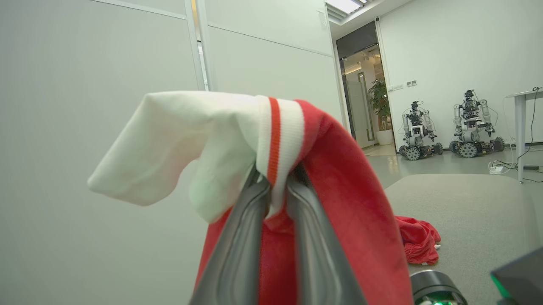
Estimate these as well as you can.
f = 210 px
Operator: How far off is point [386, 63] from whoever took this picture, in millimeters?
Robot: 3797 mm
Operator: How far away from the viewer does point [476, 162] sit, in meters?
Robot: 2.567 m
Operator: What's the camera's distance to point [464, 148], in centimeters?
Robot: 281.5 cm
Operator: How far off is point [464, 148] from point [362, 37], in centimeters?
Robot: 269.4 cm
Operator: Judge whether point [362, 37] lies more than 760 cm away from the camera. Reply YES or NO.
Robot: NO
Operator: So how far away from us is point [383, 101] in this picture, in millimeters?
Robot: 4462 mm
